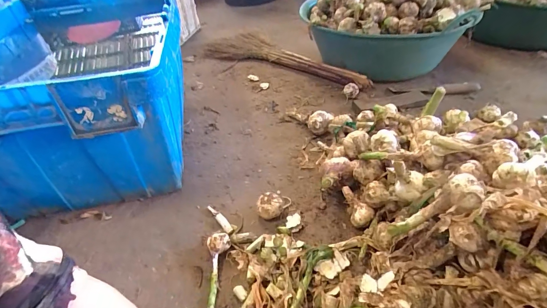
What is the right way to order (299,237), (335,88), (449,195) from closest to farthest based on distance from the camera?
(449,195) < (299,237) < (335,88)

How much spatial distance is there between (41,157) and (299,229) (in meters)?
0.474

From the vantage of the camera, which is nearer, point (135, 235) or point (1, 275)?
point (1, 275)

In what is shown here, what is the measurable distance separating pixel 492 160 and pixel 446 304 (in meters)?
0.214

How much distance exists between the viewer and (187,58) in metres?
1.231

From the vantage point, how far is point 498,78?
964 millimetres

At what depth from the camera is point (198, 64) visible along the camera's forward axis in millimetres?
1224

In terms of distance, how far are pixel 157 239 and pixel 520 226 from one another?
56.1 centimetres

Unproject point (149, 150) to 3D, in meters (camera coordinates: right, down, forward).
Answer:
(-0.231, -0.007, 0.565)

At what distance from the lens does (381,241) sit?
51.1cm

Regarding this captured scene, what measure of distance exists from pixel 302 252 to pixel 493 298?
0.246 m

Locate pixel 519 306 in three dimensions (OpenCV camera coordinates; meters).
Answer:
(0.262, 0.163, 0.323)

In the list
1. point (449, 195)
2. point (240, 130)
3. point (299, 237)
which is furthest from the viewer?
point (240, 130)

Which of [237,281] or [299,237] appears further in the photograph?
[299,237]

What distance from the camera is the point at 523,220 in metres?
0.346

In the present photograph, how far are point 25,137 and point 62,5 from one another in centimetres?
55.6

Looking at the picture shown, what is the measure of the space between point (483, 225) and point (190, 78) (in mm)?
994

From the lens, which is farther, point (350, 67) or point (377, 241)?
point (350, 67)

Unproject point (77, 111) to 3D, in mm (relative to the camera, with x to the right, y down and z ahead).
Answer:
(-294, -63, 455)

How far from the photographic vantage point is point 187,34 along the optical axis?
53.31 inches

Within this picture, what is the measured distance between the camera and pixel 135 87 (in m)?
0.443

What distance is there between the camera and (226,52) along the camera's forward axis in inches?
47.57

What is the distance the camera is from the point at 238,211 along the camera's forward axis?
0.617 m
